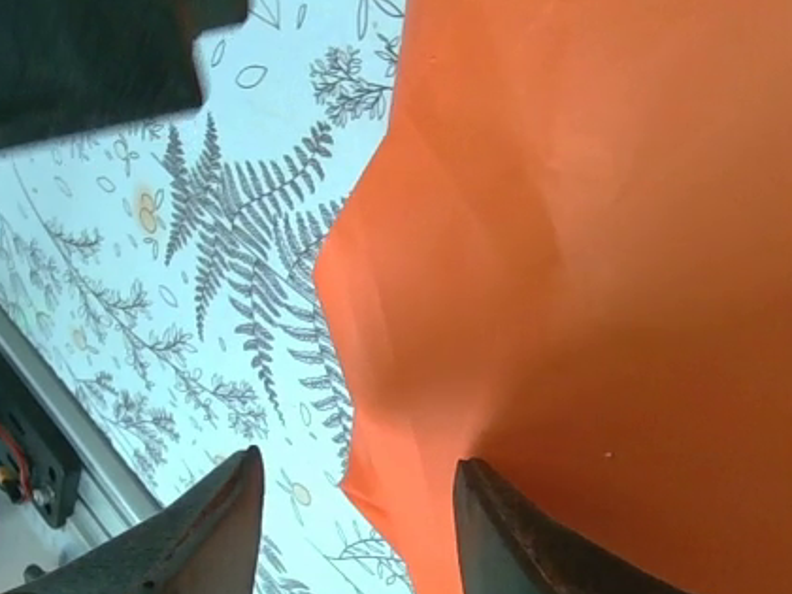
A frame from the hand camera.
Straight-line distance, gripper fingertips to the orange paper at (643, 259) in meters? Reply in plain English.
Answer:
Distance from the fingertips to the orange paper at (643, 259): 0.068 metres.
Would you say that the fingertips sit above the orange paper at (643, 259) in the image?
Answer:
No.
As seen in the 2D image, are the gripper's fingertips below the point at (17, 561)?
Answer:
No.
